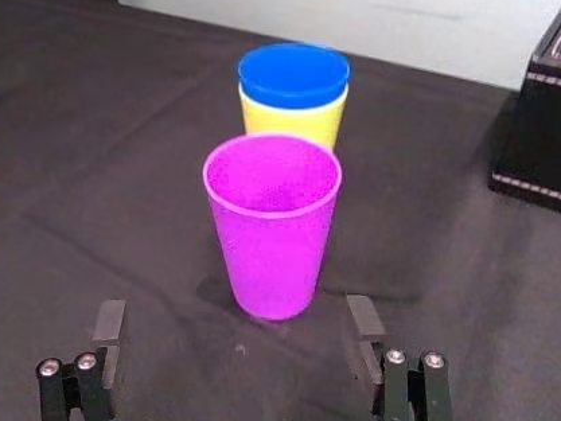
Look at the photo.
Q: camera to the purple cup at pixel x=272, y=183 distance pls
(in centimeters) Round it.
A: Close to 29 cm.
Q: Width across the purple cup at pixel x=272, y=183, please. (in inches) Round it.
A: That'd be about 2 in.
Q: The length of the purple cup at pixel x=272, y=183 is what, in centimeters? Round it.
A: Probably 9 cm.
